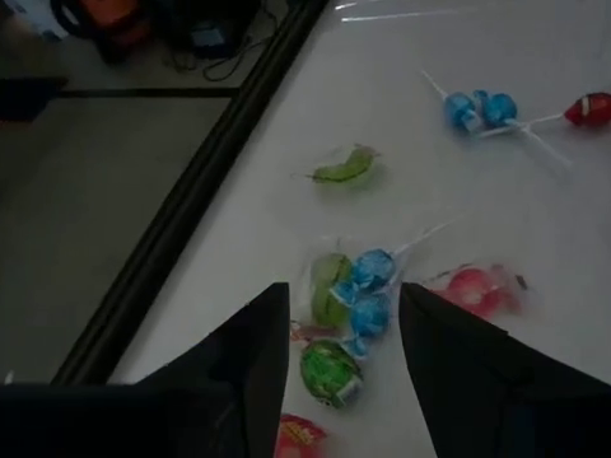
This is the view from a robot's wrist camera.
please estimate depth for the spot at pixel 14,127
The camera is separated from the spot at pixel 14,127 by 2.56 m.
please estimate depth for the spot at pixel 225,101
The camera is separated from the spot at pixel 225,101 by 1.94 m.
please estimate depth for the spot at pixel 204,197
The camera is separated from the spot at pixel 204,197 by 0.33 m.
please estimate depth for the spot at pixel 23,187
The camera is separated from the spot at pixel 23,187 by 2.13 m.
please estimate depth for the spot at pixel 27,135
The camera is separated from the spot at pixel 27,135 by 2.44 m.
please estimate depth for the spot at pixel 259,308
The camera is separated from the spot at pixel 259,308 by 0.09 m.
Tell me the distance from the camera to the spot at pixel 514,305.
Judging by eye, the spot at pixel 514,305 is 0.21 m from the camera.
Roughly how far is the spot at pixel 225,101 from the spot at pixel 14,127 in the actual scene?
As the crow flies, the spot at pixel 225,101 to the spot at pixel 14,127 is 1.55 m.
